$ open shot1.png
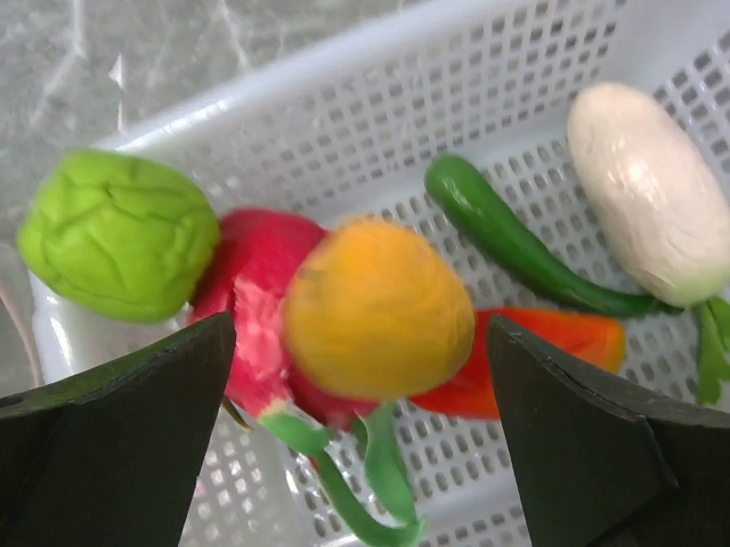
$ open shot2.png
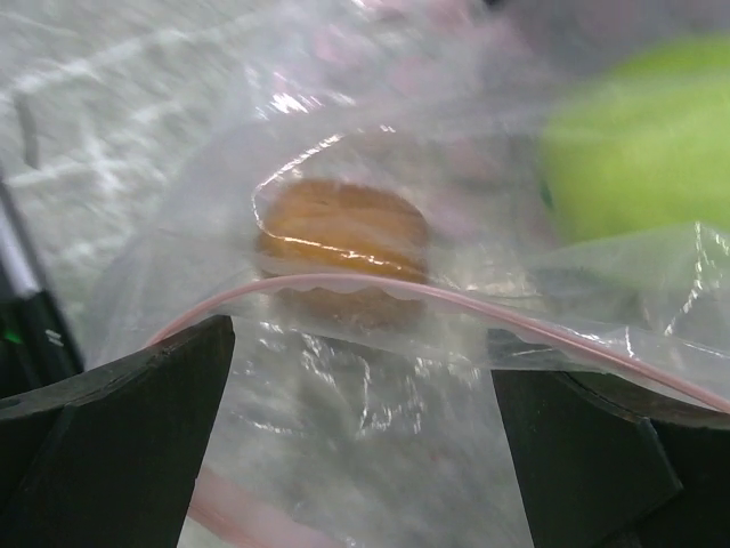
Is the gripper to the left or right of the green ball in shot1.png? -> right
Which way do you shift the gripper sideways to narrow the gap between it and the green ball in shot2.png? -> right
